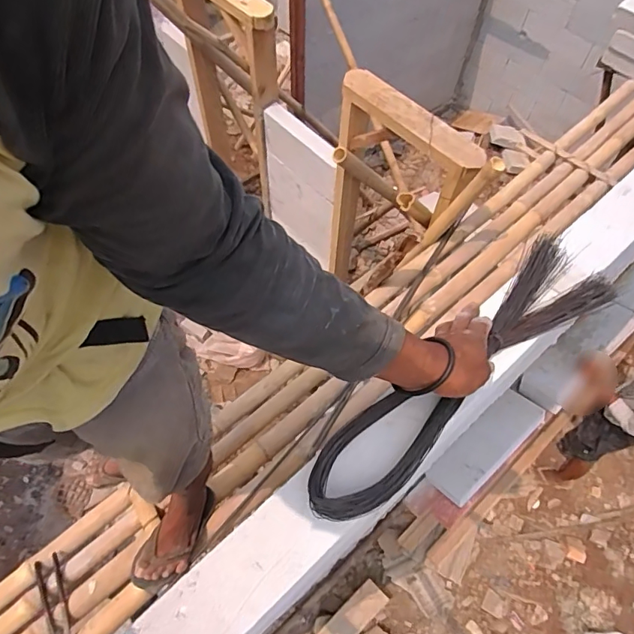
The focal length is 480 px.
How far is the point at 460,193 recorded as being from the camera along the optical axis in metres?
1.461

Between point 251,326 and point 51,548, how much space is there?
1.073m

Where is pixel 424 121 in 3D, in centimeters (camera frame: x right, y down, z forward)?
(33.5, -60.7, 153.4)

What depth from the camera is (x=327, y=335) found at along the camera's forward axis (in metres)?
0.382

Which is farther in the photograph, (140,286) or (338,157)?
(338,157)

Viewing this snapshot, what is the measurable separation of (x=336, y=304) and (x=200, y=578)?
0.904 ft

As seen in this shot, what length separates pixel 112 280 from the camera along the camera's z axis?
0.399m

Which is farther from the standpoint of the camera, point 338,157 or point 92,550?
point 338,157

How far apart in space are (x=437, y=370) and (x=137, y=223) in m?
0.292

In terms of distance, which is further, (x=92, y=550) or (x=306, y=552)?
(x=92, y=550)

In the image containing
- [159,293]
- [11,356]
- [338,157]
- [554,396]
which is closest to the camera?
[11,356]

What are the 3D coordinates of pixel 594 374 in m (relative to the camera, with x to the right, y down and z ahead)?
(1.410, 0.292, 2.439)

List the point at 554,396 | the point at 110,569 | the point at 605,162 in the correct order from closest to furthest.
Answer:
the point at 110,569
the point at 605,162
the point at 554,396

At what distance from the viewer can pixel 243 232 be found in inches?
12.77

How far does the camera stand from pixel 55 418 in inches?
17.12

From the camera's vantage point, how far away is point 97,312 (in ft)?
1.341

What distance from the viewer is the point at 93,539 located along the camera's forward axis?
1132 millimetres

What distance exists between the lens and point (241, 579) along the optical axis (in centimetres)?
42.4

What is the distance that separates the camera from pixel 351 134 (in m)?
1.800

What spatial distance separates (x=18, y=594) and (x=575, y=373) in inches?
95.19

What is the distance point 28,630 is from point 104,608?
16.3 centimetres

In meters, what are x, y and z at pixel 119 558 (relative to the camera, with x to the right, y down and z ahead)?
(-0.459, 0.563, 1.103)

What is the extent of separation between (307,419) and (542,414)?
1.523 meters
